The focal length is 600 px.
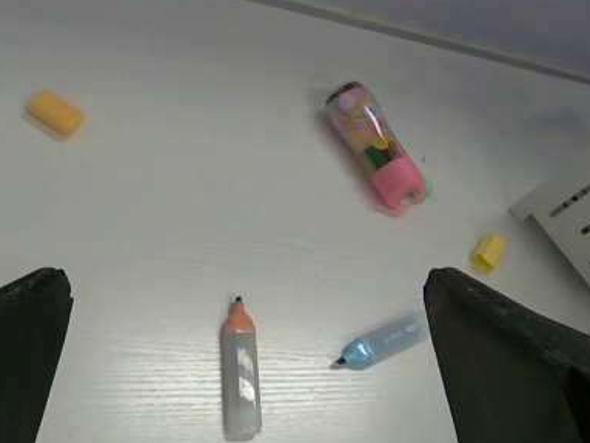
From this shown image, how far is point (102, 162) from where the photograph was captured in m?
0.480

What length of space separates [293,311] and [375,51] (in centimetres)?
36.7

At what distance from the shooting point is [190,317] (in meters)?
0.442

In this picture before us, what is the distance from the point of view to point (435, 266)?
56.9 cm

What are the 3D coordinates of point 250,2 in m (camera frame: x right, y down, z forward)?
(-0.051, -0.250, 0.681)

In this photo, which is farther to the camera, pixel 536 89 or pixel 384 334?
pixel 536 89

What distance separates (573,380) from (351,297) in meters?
0.433

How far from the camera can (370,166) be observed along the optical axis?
0.575 meters

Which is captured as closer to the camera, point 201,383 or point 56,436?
point 56,436

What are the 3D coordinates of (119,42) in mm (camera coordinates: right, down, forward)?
(-165, -168, 554)

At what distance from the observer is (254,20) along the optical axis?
651mm

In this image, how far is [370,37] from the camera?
0.721 meters

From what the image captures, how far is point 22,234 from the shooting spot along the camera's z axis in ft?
1.384

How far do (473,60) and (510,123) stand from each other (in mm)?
103

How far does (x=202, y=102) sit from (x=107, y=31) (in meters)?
0.113

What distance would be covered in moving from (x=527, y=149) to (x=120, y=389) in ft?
1.808

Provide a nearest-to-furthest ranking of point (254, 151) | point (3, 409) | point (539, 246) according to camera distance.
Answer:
point (3, 409), point (254, 151), point (539, 246)

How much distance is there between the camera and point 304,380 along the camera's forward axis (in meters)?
0.454

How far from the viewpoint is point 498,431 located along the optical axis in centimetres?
10.8

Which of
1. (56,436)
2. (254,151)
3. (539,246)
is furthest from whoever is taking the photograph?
(539,246)

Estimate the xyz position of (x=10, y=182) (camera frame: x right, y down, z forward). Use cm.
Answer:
(-21.2, -2.9, 43.8)

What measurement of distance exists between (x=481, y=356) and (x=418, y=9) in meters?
0.728

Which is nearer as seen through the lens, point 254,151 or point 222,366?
point 222,366
